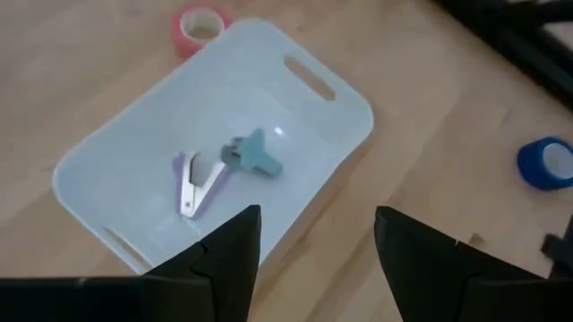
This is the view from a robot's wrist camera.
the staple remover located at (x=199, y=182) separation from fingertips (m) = 0.169
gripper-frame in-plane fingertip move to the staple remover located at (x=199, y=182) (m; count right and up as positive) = -0.089, -0.046
